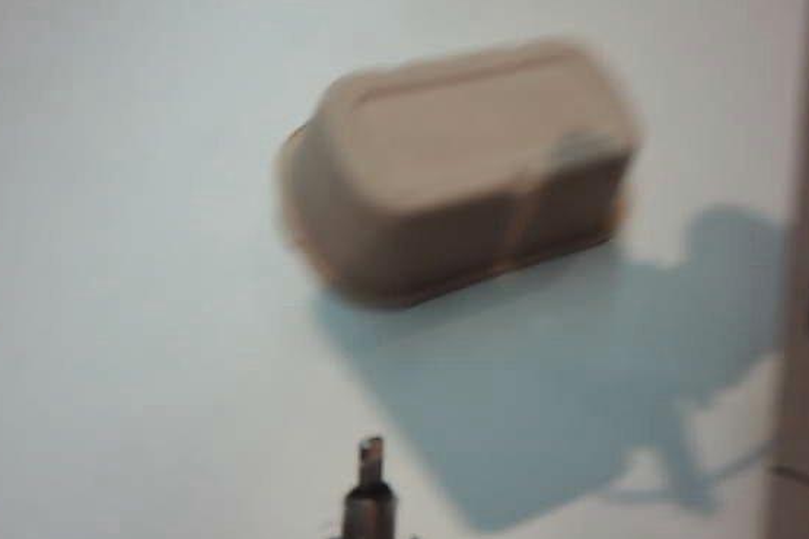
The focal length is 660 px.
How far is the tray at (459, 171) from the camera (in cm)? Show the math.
Actual span: about 17.5 cm
Opposite edges: (281, 207), (637, 143)
Span in the image = sqrt((637 - 281)^2 + (207 - 143)^2) = 362 px
Depth = focal length * actual span / span in the image = 660 * 17.5 / 362 = 31.9 cm
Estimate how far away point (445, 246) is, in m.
0.305
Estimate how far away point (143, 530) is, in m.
0.247
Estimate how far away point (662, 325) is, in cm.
34.7
